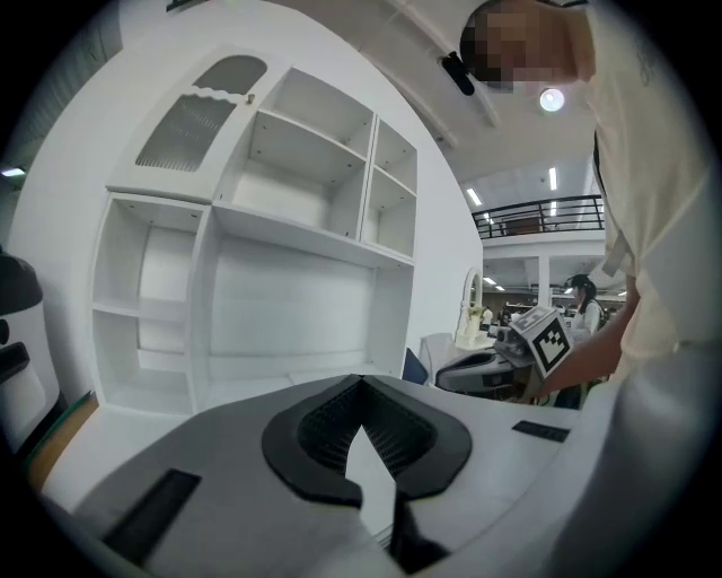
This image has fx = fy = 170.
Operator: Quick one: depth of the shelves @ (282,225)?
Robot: 39.8 centimeters.
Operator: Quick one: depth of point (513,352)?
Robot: 18.2 centimeters.
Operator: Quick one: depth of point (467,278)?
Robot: 167.8 centimeters.
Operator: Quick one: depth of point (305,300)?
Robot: 67.0 centimeters.
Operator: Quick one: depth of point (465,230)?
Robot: 167.8 centimeters.
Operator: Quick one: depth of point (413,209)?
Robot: 70.5 centimeters.
